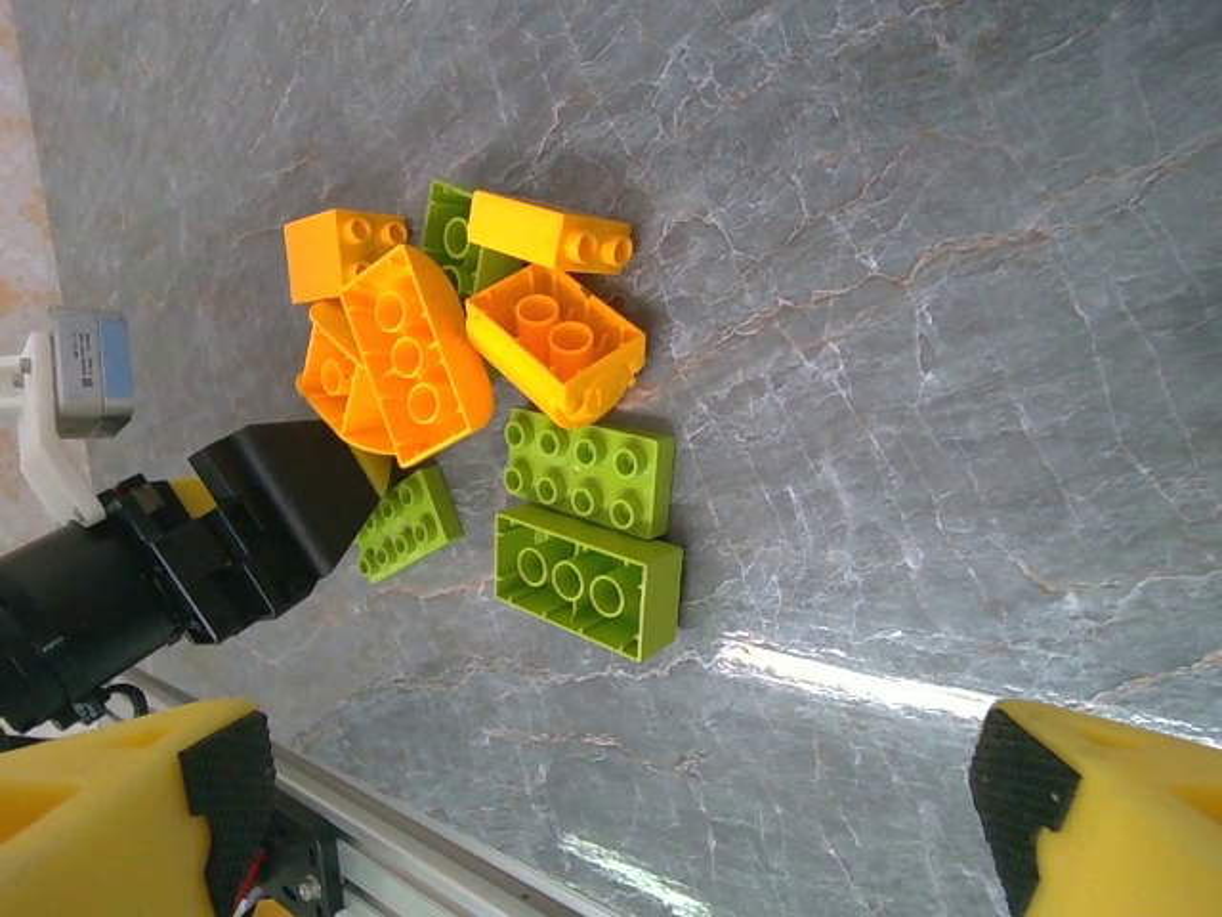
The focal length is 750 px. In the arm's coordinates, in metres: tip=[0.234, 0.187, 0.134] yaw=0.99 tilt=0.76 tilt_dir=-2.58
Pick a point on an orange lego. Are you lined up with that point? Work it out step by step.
Orange lego: at (558, 342)
Going straight down, the gripper lands at: (940, 536)
Offset right in the image ≈ -0.105 m
Offset up in the image ≈ 0.046 m
Image right, in the arm's axes = (cos(yaw), sin(yaw)) = (cos(0.99), sin(0.99)) = (0.549, 0.836)
Image up, in the arm's axes = (-sin(yaw), cos(yaw)) = (-0.836, 0.549)
Move = offset right × image right + offset up × image up = -0.105 × (0.549, 0.836) + 0.046 × (-0.836, 0.549) = (-0.096, -0.063) m
Goal = tip + move = (0.234, 0.187) + (-0.096, -0.063) = (0.138, 0.124) m
Length of the move = √((-0.096)² + (-0.063)²) = 0.115 m
Lined up (within 0.02 m)? 0.115 ≥ 0.02, so no
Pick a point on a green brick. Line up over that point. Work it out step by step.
Green brick: at (604, 583)
Going straight down, the gripper lands at: (940, 536)
Offset right in the image ≈ -0.092 m
Offset up in the image ≈ -0.027 m
Image right, in the arm's axes = (cos(yaw), sin(yaw)) = (cos(0.99), sin(0.99)) = (0.549, 0.836)
Image up, in the arm's axes = (-sin(yaw), cos(yaw)) = (-0.836, 0.549)
Move = offset right × image right + offset up × image up = -0.092 × (0.549, 0.836) + (-0.027) × (-0.836, 0.549) = (-0.028, -0.092) m
Goal = tip + move = (0.234, 0.187) + (-0.028, -0.092) = (0.206, 0.095) m
Length of the move = √((-0.028)² + (-0.092)²) = 0.096 m
Lined up before the move (within 0.02 m)? 0.096 ≥ 0.02, so no
